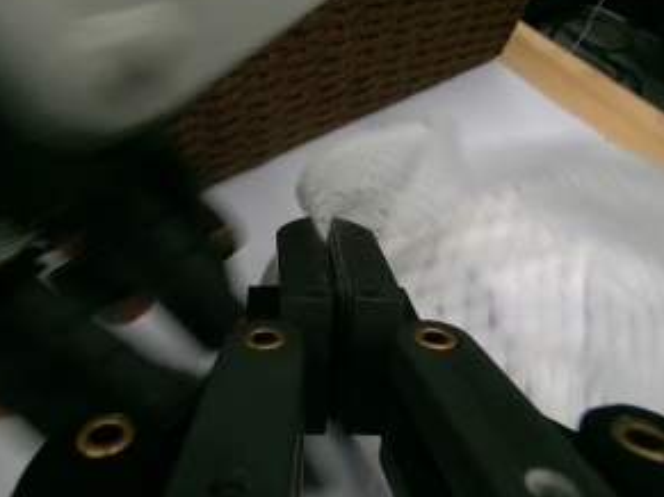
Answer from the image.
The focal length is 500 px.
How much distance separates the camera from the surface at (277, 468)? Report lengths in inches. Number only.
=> 2.4
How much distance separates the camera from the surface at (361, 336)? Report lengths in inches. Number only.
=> 4.0
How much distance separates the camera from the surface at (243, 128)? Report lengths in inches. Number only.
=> 11.2
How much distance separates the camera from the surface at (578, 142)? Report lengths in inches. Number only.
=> 14.5
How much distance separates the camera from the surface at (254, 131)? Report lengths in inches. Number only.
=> 11.5
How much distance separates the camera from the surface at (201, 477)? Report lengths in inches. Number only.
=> 2.3
